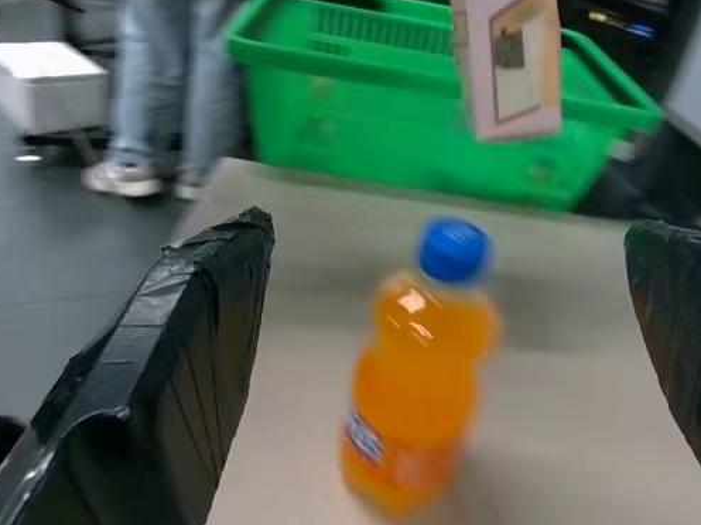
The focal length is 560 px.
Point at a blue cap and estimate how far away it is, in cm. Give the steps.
Location: (455, 249)
Edge pixels: (419, 251), (489, 251)
Size in the image = 489 - 419 = 70 px
True size ≈ 3.0 cm
Distance = focal length · true size / size in the image = 560 · 3.0 / 70 = 24.0 cm
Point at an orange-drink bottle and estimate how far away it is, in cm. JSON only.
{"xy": [414, 404], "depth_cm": 24.4}
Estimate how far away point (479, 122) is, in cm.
34.1
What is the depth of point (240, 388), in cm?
8.7
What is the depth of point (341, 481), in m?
0.28
